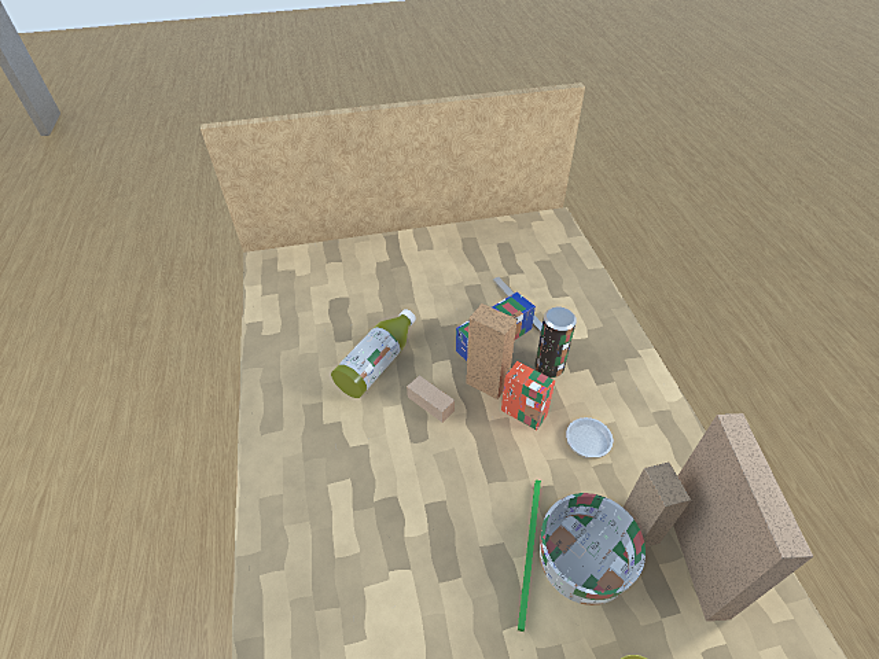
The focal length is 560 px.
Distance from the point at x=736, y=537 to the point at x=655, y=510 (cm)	9.6 centimetres
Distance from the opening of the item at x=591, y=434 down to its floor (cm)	1.2 centimetres
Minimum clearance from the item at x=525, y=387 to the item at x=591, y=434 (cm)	4.1 centimetres
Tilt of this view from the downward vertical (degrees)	42°
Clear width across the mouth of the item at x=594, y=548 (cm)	12.6 centimetres
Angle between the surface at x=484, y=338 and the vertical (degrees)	0°
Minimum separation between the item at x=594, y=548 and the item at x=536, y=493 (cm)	0.9 centimetres
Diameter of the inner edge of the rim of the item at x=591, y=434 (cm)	6.7 centimetres
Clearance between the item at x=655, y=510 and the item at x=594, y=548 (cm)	0.8 centimetres
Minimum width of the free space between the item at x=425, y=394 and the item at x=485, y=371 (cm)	5.8 centimetres
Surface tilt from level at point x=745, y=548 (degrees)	90°
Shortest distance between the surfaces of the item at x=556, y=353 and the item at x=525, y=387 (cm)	6.8 centimetres
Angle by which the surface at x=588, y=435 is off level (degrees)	0°
